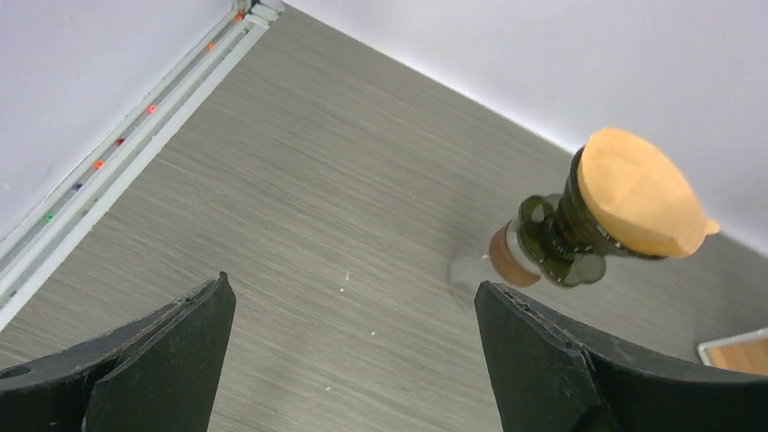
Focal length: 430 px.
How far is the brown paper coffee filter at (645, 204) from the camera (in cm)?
30.3
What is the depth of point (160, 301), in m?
0.399
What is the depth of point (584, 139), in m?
0.677
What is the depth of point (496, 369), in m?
0.132
